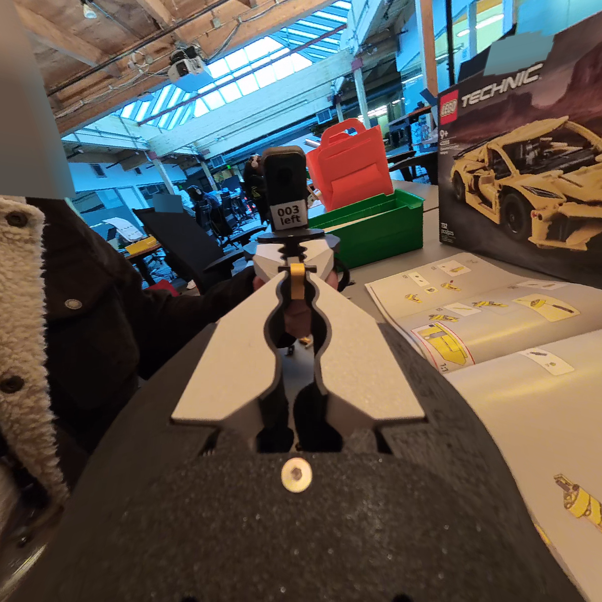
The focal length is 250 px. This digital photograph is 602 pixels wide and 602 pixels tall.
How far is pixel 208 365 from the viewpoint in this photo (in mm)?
78

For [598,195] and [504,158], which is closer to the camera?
[598,195]

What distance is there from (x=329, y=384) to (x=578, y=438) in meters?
0.22

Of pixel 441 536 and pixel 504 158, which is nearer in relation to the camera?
pixel 441 536

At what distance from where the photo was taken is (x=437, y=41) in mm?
4742

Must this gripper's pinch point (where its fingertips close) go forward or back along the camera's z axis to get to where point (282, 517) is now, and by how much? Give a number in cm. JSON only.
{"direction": "back", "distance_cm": 10.8}

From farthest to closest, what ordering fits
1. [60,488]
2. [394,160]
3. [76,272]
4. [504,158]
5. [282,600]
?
[394,160], [504,158], [76,272], [60,488], [282,600]

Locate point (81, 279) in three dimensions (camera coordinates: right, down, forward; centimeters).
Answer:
(-26.0, -2.5, 30.0)

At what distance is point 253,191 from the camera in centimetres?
309.1

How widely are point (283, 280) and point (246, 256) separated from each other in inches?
4.40

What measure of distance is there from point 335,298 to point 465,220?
1.504 ft

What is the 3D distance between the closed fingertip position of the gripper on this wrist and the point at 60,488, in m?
0.32

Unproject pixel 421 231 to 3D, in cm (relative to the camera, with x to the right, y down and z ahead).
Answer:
(25.1, -14.5, 52.8)

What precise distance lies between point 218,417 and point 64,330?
321 millimetres

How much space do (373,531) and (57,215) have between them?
0.39m

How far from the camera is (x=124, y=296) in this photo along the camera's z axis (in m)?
0.37

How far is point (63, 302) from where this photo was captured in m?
0.28

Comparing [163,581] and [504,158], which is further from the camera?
[504,158]

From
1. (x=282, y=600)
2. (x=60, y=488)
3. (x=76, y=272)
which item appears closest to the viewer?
(x=282, y=600)

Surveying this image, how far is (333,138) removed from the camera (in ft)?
3.29

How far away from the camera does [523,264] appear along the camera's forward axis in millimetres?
369

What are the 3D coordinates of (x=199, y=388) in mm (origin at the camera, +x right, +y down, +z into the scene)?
(-29, 25, 71)

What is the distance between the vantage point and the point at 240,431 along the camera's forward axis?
66 millimetres

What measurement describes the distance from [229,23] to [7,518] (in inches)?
228.15

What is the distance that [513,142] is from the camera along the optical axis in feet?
1.07

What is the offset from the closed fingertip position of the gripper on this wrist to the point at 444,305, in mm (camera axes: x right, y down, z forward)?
(200, 22, 200)

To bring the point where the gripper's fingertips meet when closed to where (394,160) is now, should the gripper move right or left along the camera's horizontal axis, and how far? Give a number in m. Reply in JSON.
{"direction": "right", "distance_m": 0.534}
